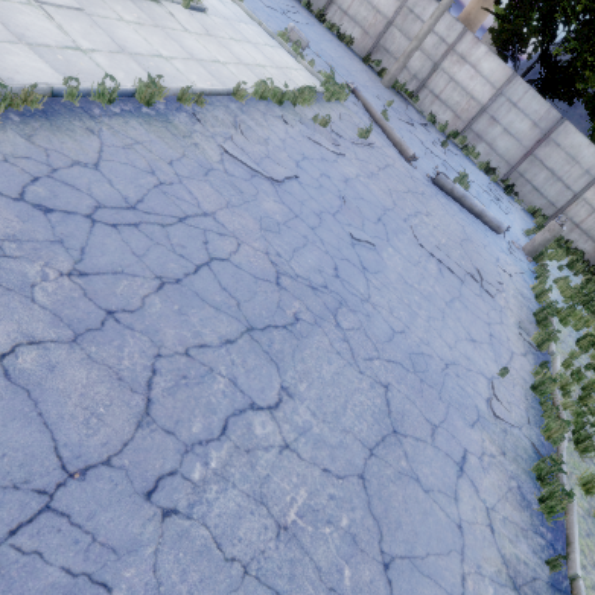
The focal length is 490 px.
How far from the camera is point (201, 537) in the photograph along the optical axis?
145 inches

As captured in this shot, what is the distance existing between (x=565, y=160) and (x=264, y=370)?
70.3 feet

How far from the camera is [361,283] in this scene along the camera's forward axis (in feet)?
26.0

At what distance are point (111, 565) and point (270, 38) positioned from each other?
15357 millimetres

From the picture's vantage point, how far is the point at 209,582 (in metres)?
3.51

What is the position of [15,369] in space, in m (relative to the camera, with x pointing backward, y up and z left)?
(-3.78, -0.54, 2.12)

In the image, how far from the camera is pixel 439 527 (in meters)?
5.20

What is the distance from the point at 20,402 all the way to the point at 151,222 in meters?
2.80

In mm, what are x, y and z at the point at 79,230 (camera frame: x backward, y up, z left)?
(-5125, 682, 2220)

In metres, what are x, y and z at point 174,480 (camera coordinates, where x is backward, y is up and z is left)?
(-3.88, -1.45, 0.97)

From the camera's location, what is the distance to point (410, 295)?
8.70 metres

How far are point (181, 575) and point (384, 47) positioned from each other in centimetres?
2411

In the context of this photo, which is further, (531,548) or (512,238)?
(512,238)

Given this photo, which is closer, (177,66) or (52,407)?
(52,407)

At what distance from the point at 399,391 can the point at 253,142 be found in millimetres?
5406

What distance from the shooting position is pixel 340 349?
6359 millimetres

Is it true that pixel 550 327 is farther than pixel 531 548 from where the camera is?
Yes

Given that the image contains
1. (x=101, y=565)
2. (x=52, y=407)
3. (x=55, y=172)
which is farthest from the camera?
(x=55, y=172)

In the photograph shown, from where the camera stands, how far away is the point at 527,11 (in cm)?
2555

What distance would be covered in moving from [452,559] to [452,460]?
4.51 feet

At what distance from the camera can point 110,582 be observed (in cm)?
318

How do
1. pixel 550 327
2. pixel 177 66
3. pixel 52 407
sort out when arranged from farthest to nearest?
pixel 550 327 > pixel 177 66 > pixel 52 407

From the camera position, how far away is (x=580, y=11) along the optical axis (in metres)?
23.1
